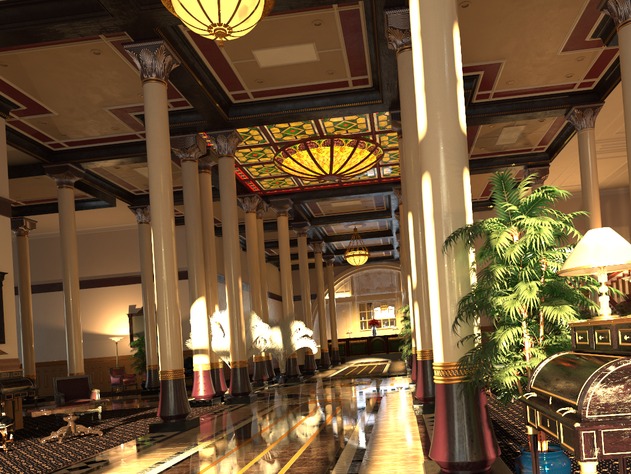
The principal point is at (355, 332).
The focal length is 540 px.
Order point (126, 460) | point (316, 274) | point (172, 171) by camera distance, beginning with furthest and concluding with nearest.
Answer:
point (316, 274) > point (172, 171) > point (126, 460)

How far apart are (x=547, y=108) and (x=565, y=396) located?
11497 millimetres

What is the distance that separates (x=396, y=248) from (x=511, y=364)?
25.3 m

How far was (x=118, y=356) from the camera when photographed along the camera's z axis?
67.1ft

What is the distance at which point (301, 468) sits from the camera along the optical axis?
490 cm

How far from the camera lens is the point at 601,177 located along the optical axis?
19293mm

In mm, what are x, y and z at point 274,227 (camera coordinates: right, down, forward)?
(-3395, -4211, 21486)

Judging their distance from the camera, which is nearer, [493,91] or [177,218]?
[493,91]

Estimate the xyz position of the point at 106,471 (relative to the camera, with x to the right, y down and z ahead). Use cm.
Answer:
(-255, 142, 547)

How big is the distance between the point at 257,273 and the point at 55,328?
969 centimetres

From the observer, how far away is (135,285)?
67.1 ft

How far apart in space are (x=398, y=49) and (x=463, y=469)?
6673 mm

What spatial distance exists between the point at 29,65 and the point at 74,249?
15.5ft

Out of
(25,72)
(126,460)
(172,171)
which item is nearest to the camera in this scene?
(126,460)

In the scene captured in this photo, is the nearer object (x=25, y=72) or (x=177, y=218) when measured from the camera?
(x=25, y=72)

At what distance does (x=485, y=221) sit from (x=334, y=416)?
212 inches

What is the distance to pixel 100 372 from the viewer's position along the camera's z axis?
20489 millimetres

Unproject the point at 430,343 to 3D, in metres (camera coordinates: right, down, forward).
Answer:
(1.06, 0.16, 7.80)

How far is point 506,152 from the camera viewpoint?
15429 millimetres

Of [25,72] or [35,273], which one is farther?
[35,273]

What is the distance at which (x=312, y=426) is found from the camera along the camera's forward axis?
291 inches

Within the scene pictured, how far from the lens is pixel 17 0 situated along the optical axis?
7.39m

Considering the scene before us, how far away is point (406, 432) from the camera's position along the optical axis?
6360 mm
